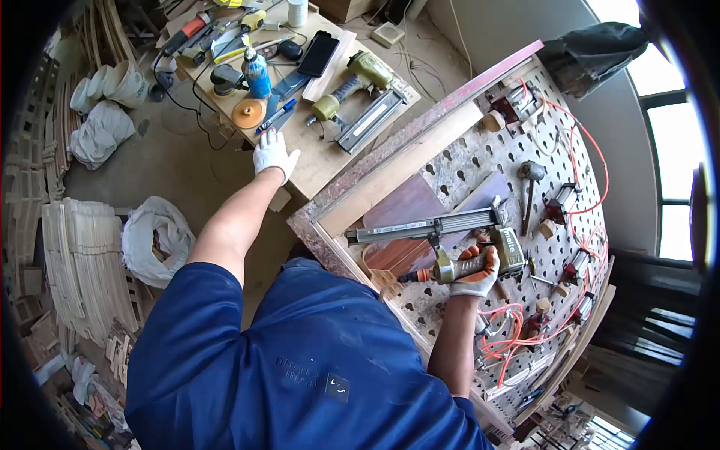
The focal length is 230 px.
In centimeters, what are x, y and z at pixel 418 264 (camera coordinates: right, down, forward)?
(21.5, 14.8, 73.4)

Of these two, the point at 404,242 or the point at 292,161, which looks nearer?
the point at 292,161

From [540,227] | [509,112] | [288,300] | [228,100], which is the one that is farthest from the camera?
[540,227]

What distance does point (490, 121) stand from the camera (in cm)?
70.3

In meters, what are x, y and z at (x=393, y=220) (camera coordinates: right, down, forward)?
(0.122, 0.000, 0.714)

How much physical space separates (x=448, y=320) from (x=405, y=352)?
0.135 metres

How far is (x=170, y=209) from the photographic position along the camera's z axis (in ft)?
3.555

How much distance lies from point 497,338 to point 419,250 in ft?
2.246

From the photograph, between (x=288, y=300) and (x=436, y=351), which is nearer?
(x=288, y=300)

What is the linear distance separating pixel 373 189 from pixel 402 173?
99 mm

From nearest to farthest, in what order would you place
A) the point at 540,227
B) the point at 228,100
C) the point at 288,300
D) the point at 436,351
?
the point at 288,300
the point at 436,351
the point at 228,100
the point at 540,227

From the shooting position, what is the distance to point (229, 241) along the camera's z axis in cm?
29.9

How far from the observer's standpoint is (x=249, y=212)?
359 mm

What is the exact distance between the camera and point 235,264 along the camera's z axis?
0.948 ft

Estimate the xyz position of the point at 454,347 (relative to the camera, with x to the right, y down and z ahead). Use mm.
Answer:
(194, 245, 366)

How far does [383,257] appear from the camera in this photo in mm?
731

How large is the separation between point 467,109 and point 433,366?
2.523ft

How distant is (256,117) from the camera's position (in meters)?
0.559

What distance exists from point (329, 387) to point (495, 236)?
1.402 feet

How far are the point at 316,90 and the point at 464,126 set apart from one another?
1.594 feet

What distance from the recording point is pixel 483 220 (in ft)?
1.498

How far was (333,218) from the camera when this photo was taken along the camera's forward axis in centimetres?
65.9

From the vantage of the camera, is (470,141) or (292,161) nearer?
(292,161)
